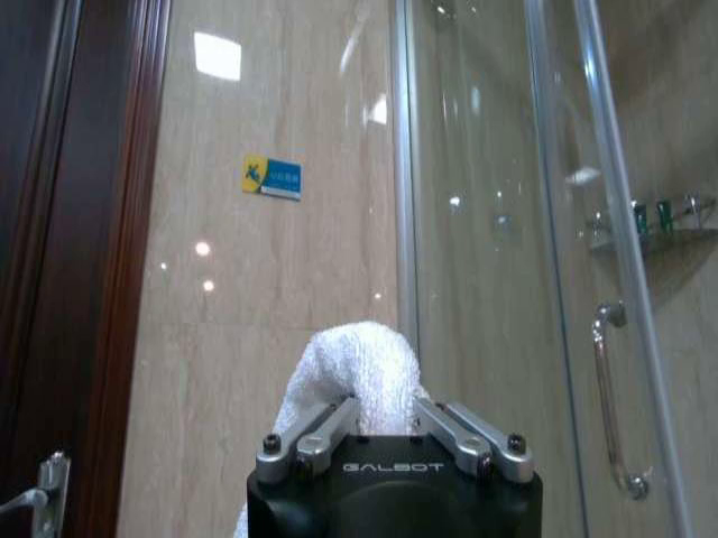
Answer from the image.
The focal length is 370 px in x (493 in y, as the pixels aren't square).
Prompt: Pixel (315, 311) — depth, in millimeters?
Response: 758 millimeters

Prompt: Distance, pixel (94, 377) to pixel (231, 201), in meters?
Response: 0.328 meters

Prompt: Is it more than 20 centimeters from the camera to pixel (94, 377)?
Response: yep

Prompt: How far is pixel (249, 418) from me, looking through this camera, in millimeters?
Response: 672 millimeters

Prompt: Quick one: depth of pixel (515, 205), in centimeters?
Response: 57.8 centimeters

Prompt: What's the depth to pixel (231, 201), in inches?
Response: 29.1 inches

